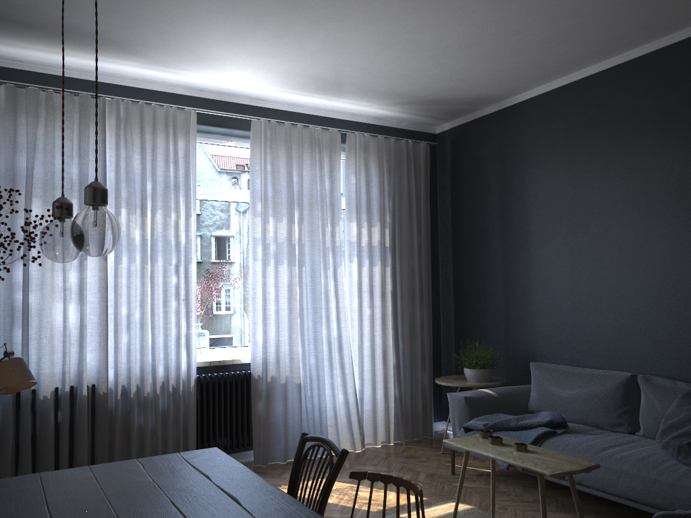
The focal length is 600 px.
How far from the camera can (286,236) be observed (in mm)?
4949

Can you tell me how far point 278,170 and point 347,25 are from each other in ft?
4.90

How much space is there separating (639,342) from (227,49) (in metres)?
3.45

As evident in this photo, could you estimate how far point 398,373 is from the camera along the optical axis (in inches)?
212

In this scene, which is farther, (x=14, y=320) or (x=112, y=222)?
(x=14, y=320)

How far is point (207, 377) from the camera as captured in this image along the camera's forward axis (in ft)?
15.1

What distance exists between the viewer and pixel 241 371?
4.75 metres

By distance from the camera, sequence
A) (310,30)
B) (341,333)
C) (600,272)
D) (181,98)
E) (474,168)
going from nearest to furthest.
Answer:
1. (310,30)
2. (600,272)
3. (181,98)
4. (341,333)
5. (474,168)

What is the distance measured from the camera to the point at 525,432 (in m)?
3.91

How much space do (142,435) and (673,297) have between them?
3747 mm

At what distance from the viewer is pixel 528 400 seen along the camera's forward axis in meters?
4.56

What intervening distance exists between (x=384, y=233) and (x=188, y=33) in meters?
2.41

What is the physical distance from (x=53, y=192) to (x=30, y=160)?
0.82 feet

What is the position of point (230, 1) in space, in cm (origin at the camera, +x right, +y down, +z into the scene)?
(-65, -151, 337)

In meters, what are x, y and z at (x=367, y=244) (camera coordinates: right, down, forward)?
(0.20, -0.21, 5.34)

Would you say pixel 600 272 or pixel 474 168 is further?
pixel 474 168

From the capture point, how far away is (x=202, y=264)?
196 inches

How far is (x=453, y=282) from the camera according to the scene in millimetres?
5787

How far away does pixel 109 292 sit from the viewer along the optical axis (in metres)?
4.22

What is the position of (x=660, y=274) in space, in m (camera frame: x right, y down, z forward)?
(2.10, 0.04, 3.99)

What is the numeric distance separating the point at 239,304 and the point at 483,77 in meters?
2.71

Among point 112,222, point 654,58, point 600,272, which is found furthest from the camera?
point 600,272
